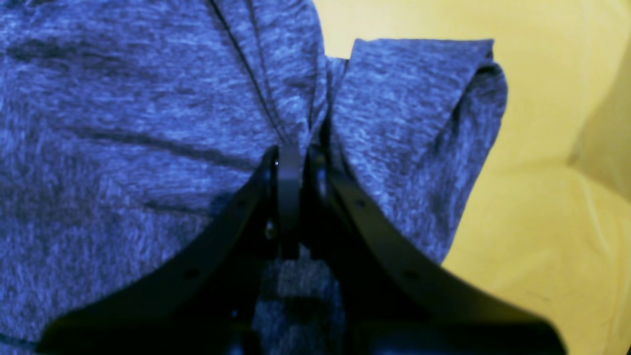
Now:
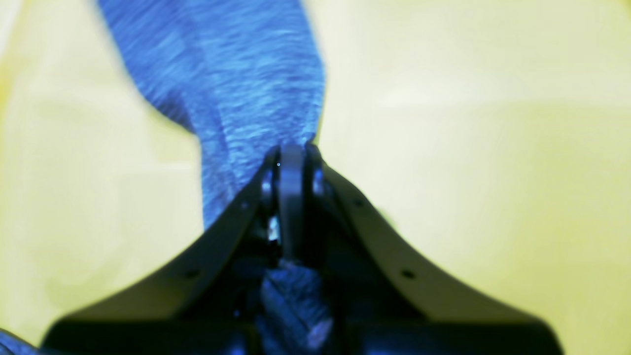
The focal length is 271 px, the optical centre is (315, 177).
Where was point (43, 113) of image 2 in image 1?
out of view
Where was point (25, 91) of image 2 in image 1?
out of view
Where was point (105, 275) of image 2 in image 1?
out of view
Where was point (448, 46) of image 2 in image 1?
out of view
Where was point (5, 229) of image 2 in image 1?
out of view
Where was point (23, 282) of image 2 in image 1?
out of view
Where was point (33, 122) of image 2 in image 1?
out of view
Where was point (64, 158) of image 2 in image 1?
out of view
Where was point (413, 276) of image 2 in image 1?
on the gripper
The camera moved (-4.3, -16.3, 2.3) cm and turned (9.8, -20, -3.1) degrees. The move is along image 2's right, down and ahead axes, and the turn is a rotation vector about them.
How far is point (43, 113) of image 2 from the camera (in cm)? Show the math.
In image 1: out of view, so can't triangulate
Estimated depth ≈ 14.1 cm
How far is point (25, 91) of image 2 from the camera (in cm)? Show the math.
In image 1: out of view, so can't triangulate
Estimated depth ≈ 14.4 cm
